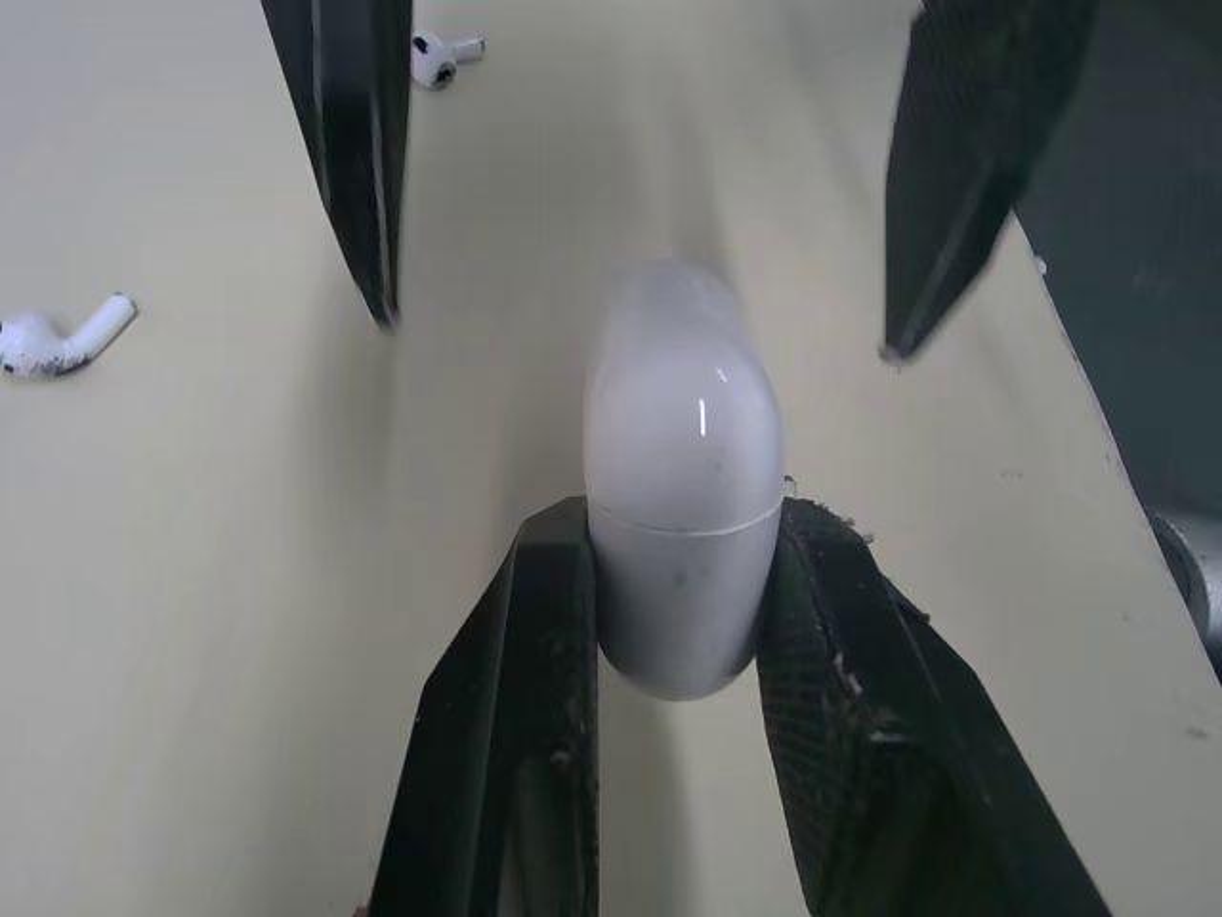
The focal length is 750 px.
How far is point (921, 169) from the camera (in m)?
0.10
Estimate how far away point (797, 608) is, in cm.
7.0
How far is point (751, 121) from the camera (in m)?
0.25
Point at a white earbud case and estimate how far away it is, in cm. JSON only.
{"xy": [684, 497], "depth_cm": 6.9}
